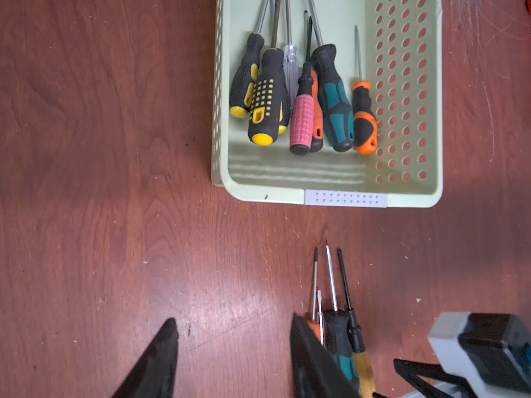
Question: With the picture turned half a revolution, where would the gripper lie relative to the handle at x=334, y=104, left or right?
Answer: right

Question: To get farther from the handle, which way should the gripper slide sideways in the camera's view, left or right?
Answer: left

